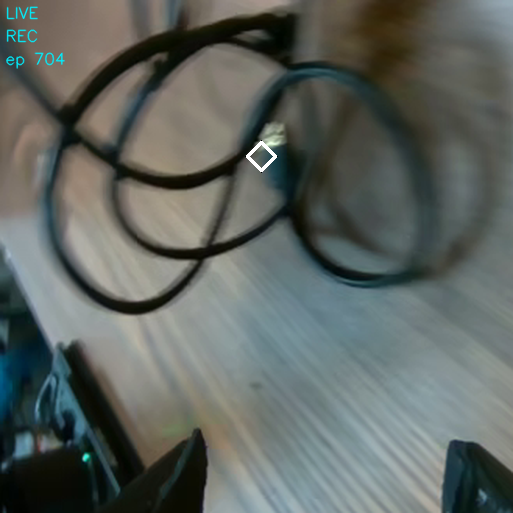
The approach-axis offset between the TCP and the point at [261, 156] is 20.9 cm.
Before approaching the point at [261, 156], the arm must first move 4.0 cm to the left and 1.7 cm up.
